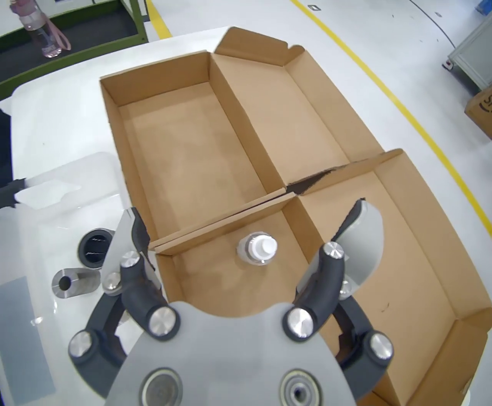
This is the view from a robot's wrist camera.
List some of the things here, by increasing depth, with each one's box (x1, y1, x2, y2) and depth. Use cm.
white capped bottle: [236, 231, 278, 266]; 18.1 cm
metal cylinder: [52, 268, 100, 298]; 23.1 cm
black round container: [78, 228, 114, 269]; 23.9 cm
brown cardboard box: [101, 28, 492, 406]; 35.2 cm

